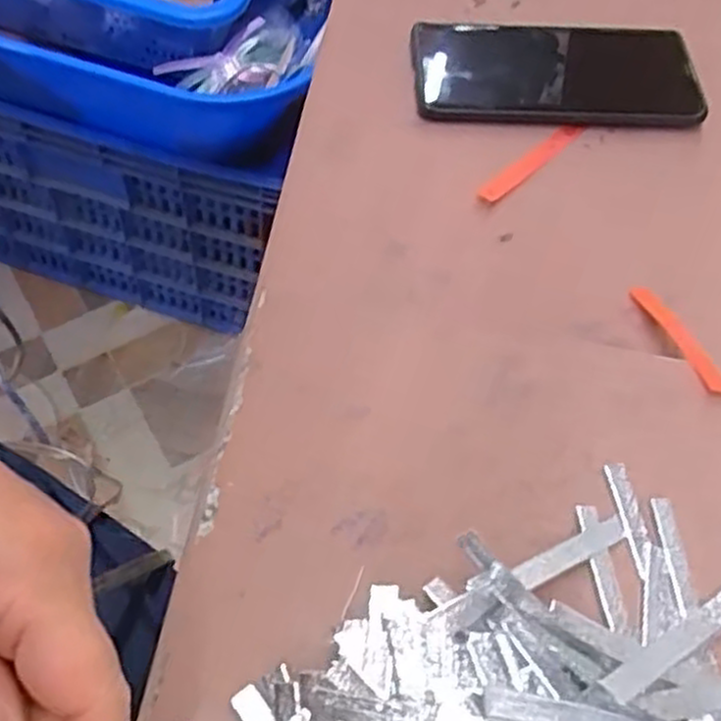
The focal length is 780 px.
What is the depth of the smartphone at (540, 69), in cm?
45.5
